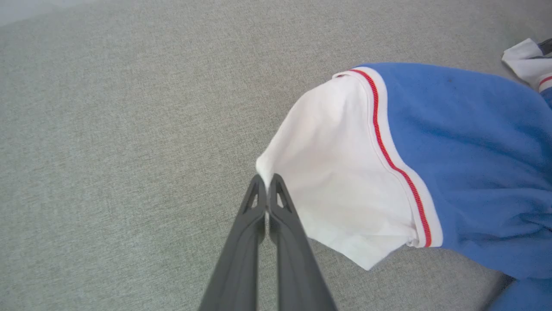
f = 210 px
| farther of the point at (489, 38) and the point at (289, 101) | the point at (489, 38) |
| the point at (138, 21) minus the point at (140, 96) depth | 0.03 m |
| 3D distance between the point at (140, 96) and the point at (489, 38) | 0.41 m |
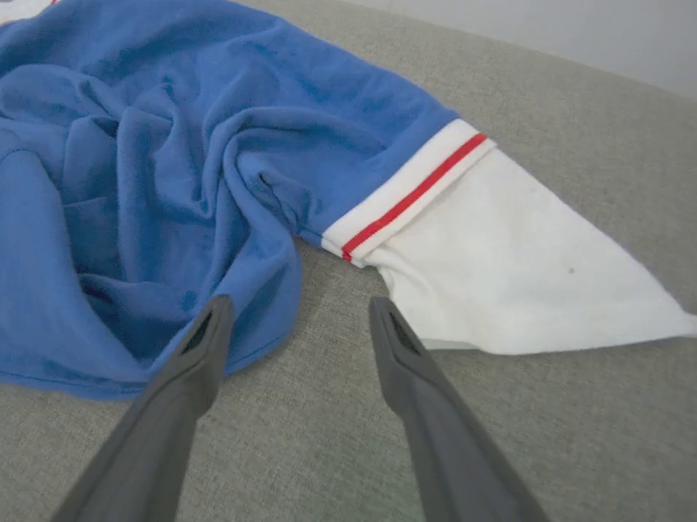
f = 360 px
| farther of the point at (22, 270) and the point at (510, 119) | the point at (510, 119) |
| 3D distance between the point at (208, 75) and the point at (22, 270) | 0.14 m |
